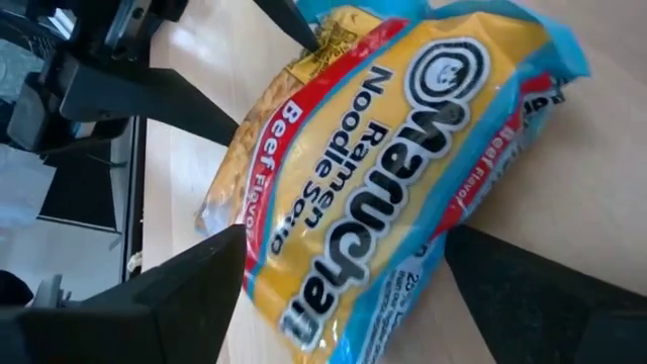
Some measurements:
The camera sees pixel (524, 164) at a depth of 4 in.
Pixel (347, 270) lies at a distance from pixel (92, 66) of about 6 in.
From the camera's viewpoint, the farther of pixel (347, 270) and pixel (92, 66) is pixel (92, 66).
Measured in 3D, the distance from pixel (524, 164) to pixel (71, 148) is 8 in.
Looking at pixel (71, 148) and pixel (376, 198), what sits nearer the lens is pixel (376, 198).
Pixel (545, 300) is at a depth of 3 in.
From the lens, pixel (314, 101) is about 4 in away.
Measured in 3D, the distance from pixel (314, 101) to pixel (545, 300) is 3 in.
